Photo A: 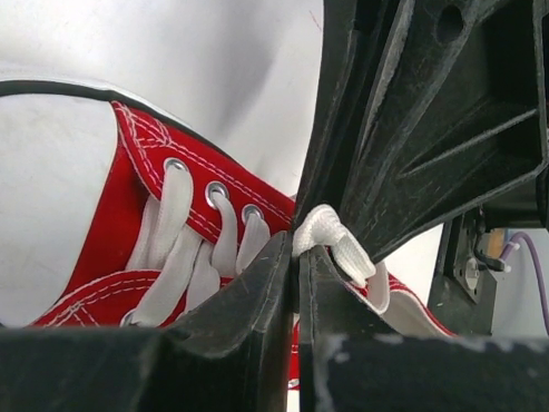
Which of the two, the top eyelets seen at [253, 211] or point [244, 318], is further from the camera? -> Of the top eyelets seen at [253, 211] and point [244, 318], the more remote from the camera is the top eyelets seen at [253, 211].
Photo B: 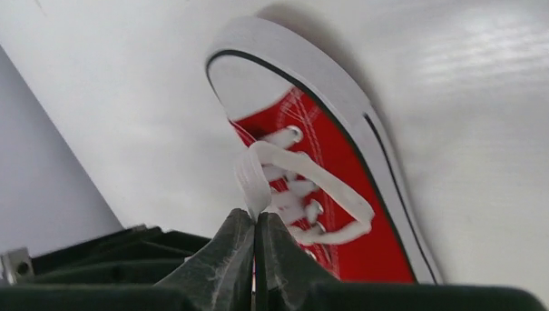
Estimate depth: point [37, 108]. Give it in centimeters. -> The z-distance from the camera to point [37, 108] is 73.0 centimetres.
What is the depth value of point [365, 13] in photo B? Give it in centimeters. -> The image puts point [365, 13] in photo B at a depth of 20.4 centimetres.
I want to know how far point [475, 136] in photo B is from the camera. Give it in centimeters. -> The range from the camera to point [475, 136] in photo B is 20.3 centimetres.
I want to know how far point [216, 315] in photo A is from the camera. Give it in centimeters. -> The range from the camera to point [216, 315] in photo A is 8.5 centimetres.
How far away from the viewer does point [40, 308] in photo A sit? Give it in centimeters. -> Point [40, 308] in photo A sits 12.4 centimetres from the camera.
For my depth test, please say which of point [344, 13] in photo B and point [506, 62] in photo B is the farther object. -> In terms of distance to the camera, between point [344, 13] in photo B and point [506, 62] in photo B the larger belongs to point [344, 13] in photo B.
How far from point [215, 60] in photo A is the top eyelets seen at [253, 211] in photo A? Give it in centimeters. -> From the top eyelets seen at [253, 211] in photo A to point [215, 60] in photo A it is 9.0 centimetres.
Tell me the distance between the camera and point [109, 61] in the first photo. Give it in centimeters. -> The distance from the camera to point [109, 61] in the first photo is 18.7 centimetres.
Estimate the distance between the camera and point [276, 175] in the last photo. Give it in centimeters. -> Relative to the camera, point [276, 175] in the last photo sits at a depth of 24.9 centimetres.
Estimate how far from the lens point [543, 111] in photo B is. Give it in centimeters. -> The scene depth at point [543, 111] in photo B is 17.6 centimetres.
